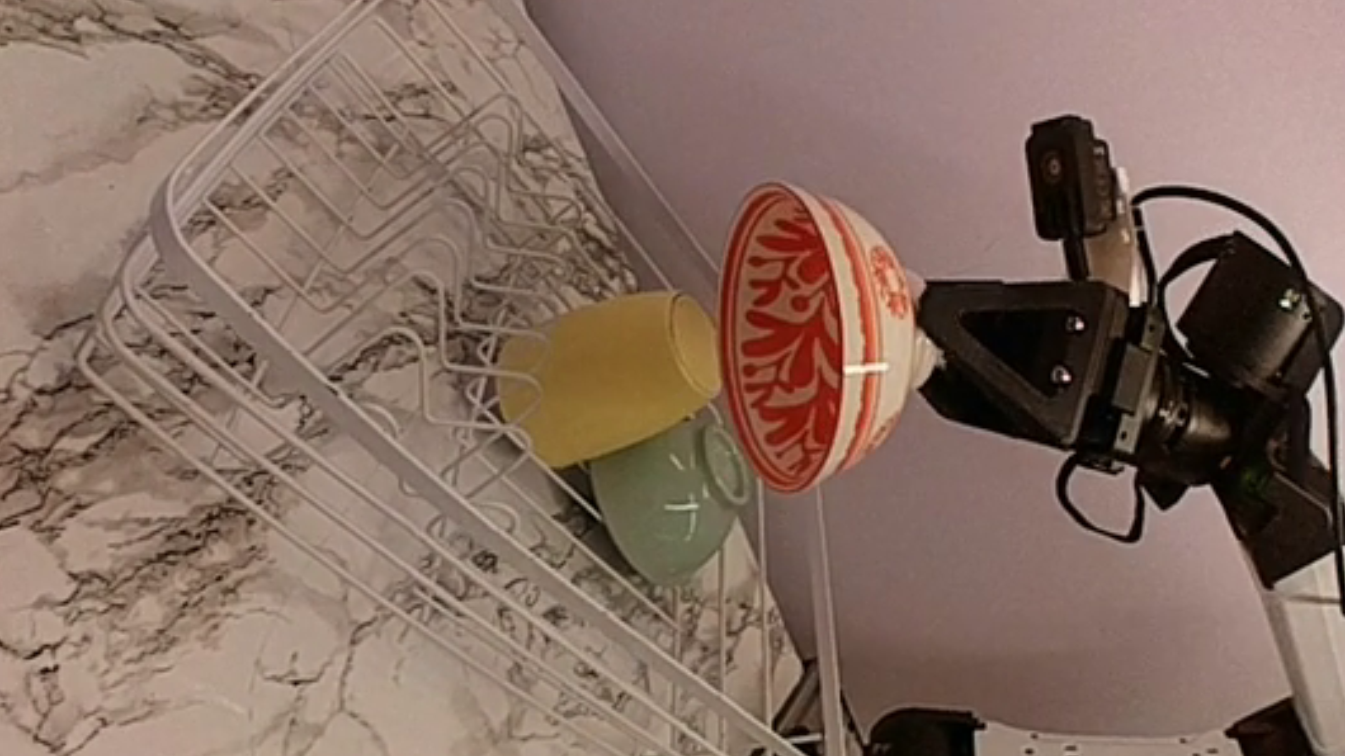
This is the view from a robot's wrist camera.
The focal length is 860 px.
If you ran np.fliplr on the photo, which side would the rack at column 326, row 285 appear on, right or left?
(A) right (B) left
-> (A) right
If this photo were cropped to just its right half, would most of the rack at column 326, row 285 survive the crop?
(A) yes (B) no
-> (B) no
